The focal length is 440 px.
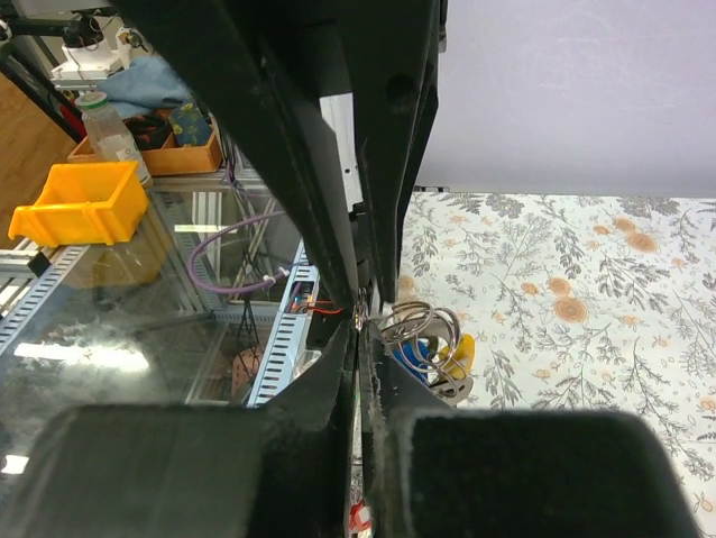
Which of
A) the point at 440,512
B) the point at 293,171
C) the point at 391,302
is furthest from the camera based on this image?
the point at 391,302

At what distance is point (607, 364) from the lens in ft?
1.573

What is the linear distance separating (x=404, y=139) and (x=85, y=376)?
0.546m

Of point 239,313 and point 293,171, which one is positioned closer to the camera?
point 293,171

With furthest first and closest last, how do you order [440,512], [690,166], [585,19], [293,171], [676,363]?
[690,166] → [585,19] → [676,363] → [293,171] → [440,512]

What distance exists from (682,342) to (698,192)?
391 mm

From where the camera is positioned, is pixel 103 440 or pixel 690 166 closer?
pixel 103 440

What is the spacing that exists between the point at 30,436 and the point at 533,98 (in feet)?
2.588

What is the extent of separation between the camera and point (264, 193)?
2.516 feet

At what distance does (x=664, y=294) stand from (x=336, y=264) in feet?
1.849

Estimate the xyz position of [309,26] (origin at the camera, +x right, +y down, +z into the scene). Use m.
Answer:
(-0.012, -0.062, 0.111)

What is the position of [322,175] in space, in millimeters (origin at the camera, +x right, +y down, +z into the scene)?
(-11, -28, 132)

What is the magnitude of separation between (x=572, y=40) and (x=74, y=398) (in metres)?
0.787

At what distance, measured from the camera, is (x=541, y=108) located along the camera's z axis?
68.3 centimetres

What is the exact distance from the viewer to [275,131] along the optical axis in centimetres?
10.8

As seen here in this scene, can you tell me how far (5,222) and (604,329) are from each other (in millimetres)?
2095

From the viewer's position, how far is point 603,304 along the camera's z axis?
21.22 inches

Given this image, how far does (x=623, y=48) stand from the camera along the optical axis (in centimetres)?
60.9

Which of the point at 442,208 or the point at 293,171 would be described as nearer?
the point at 293,171

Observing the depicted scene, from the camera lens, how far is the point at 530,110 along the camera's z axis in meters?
0.688

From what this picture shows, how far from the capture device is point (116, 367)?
0.521 metres

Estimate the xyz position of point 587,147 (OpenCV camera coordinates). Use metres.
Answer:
(0.377, -0.200, 0.716)

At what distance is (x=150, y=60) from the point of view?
0.932 m
